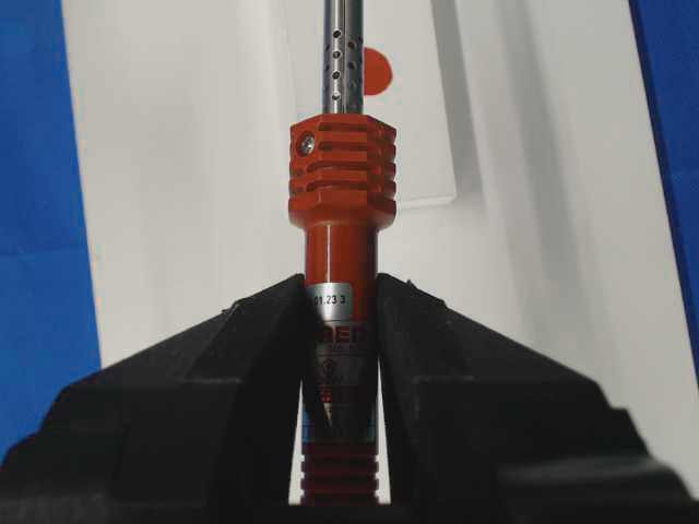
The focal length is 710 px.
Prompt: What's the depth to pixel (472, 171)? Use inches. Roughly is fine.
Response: ~11 inches

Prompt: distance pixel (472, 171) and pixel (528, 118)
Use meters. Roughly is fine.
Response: ~0.03 meters

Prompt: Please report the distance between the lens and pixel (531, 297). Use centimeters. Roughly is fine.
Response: ~28 centimeters

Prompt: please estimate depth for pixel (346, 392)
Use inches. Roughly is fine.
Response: ~6 inches

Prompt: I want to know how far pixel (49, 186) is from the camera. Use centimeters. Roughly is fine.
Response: ~28 centimeters

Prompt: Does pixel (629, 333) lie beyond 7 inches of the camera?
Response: yes

